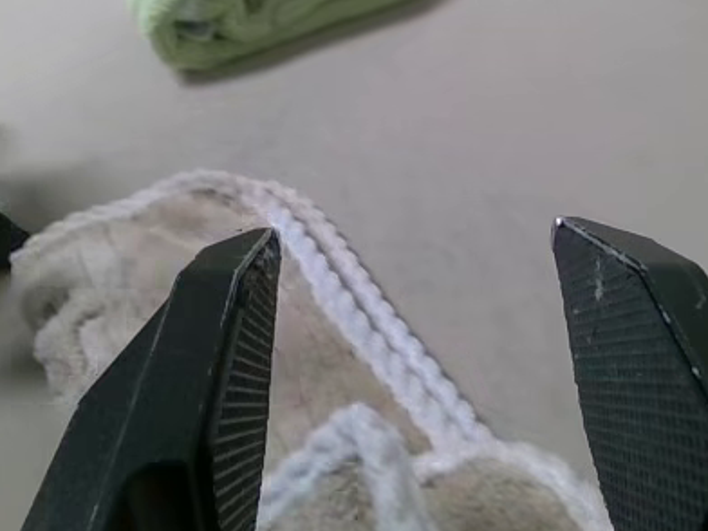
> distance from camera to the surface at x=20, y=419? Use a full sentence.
The z-distance from the camera to the surface at x=20, y=419 is 241 mm.
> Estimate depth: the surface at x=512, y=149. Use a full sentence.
From the lens, the surface at x=512, y=149 is about 287 mm away.
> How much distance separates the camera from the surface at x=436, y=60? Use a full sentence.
In camera coordinates, the surface at x=436, y=60 has a depth of 343 mm.
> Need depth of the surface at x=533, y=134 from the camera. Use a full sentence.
The surface at x=533, y=134 lies at roughly 290 mm from the camera.
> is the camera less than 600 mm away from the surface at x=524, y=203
yep
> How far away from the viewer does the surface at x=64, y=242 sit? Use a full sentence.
From the look of it, the surface at x=64, y=242 is 263 mm from the camera.
